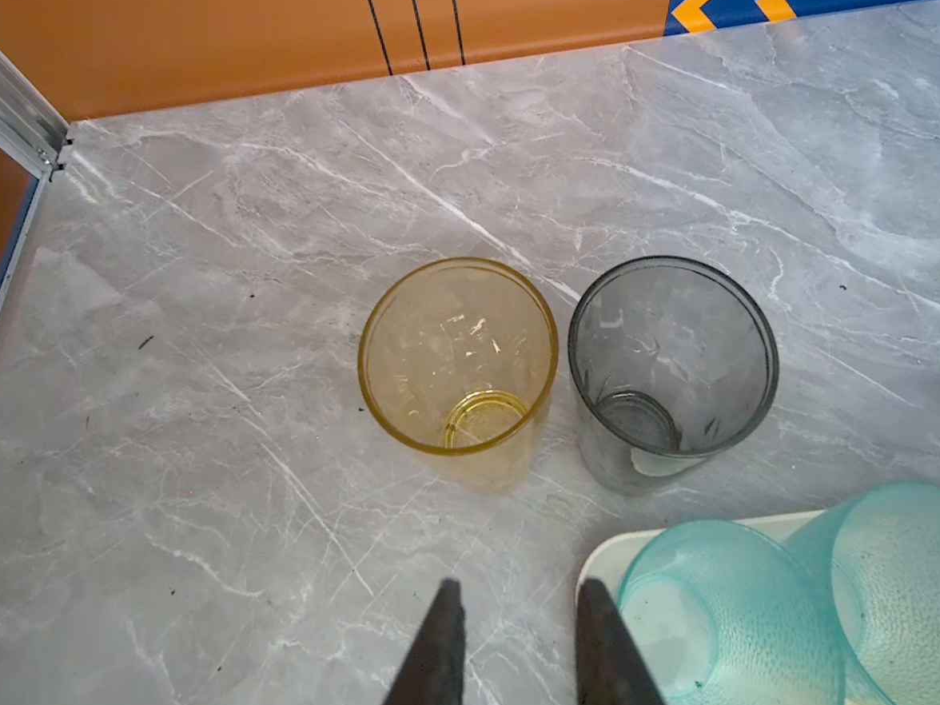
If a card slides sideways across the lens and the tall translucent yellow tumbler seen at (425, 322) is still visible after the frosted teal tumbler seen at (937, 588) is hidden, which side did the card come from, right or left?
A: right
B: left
A
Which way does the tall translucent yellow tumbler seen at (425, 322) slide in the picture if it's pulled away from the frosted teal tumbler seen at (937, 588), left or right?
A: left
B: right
A
